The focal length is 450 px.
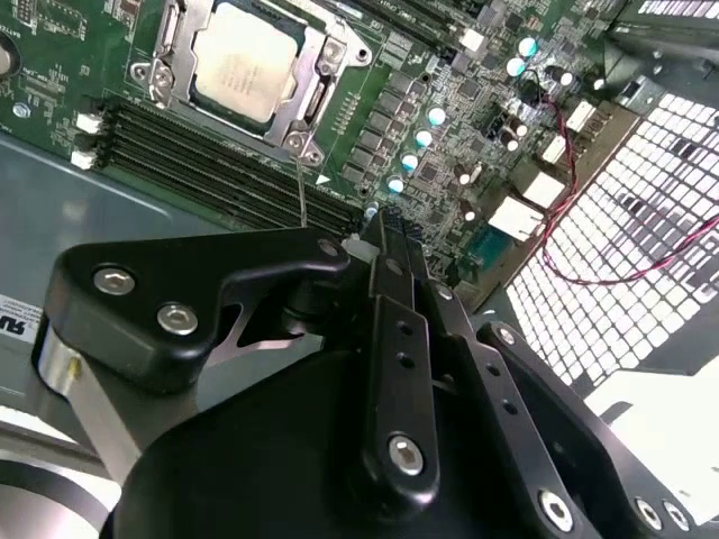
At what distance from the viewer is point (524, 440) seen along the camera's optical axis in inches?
2.93

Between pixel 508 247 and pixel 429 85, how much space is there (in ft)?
0.312

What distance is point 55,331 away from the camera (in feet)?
0.239

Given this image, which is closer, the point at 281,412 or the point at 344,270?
the point at 281,412

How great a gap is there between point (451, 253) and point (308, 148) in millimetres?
102

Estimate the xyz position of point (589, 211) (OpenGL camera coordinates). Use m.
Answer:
(0.101, 0.024, -0.194)

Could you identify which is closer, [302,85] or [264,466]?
[264,466]

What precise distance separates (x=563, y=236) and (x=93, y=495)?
32.0 cm

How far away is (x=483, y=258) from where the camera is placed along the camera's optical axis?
0.258 meters

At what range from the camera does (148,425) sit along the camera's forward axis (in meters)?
0.066

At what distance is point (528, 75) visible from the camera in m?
0.210

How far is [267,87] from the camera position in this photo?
8.33 inches

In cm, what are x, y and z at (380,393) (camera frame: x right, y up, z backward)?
(0.4, -2.0, -7.1)

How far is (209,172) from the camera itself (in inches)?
9.49

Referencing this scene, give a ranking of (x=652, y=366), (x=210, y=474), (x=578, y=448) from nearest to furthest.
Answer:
(x=210, y=474), (x=578, y=448), (x=652, y=366)

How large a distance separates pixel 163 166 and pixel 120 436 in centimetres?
20.4

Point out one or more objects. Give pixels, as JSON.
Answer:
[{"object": "thin wire lever", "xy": [301, 185]}]

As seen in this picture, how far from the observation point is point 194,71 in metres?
0.210
